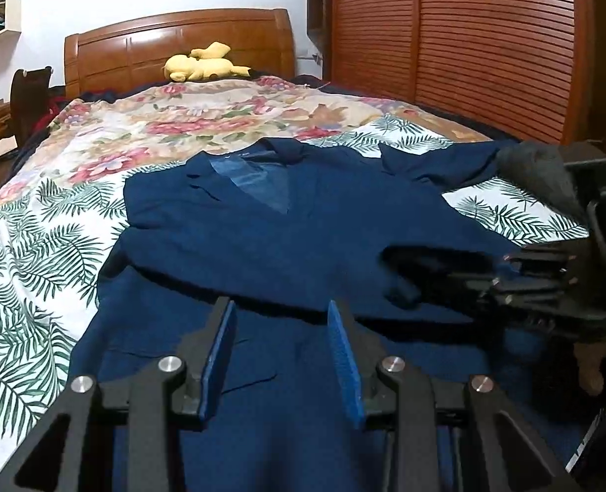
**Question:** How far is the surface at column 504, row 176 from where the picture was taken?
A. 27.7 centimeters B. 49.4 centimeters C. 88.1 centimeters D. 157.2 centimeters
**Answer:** B.

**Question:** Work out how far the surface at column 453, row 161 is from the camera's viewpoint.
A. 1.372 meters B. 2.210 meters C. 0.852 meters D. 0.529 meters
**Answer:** D.

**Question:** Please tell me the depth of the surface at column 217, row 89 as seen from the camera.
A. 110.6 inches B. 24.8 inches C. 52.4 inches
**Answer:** C.

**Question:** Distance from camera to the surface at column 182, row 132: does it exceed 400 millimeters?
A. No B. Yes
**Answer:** B.

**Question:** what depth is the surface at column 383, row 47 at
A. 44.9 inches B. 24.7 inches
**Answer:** A.

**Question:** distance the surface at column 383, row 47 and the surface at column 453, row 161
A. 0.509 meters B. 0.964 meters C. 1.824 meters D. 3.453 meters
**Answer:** B.

